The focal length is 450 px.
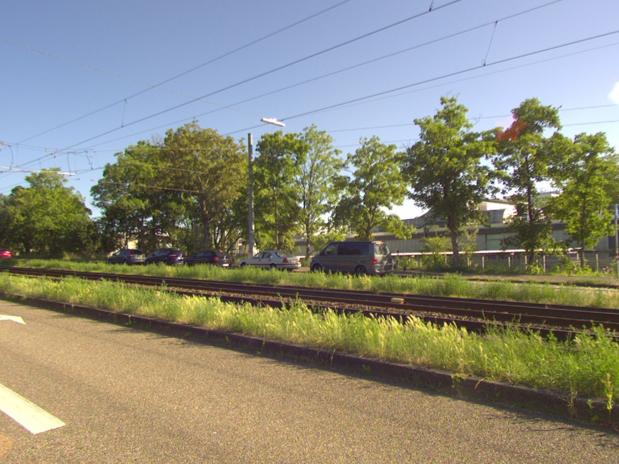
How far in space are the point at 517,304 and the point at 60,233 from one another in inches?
2666

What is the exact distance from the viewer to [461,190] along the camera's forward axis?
25.3 meters

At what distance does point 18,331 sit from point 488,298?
11.0 meters

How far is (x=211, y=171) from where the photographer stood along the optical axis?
39564mm

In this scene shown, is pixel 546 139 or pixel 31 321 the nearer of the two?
pixel 31 321

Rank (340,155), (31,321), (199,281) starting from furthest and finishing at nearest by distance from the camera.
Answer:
(340,155), (199,281), (31,321)

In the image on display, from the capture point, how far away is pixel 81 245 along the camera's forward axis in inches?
2446

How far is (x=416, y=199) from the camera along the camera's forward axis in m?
26.4

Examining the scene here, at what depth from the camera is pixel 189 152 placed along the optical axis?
4243cm

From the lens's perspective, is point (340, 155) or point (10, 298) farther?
point (340, 155)

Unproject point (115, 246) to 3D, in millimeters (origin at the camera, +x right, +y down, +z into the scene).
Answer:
(-24239, 1819, 55513)

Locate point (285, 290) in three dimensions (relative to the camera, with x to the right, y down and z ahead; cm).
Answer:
(-82, 197, 1540)

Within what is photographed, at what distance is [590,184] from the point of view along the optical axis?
24705mm

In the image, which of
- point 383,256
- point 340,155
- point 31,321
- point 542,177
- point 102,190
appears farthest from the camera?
point 102,190

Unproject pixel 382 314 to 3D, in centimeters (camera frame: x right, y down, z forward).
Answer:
(155, 170, 951)

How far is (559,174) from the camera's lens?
24.9 metres

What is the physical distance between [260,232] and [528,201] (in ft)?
96.5

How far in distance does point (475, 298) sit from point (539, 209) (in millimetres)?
17431

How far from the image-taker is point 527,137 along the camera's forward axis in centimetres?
2533

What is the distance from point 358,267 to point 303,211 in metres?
20.0

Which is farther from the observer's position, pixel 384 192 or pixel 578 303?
pixel 384 192

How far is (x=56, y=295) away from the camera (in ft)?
37.5

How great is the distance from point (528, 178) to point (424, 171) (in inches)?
292
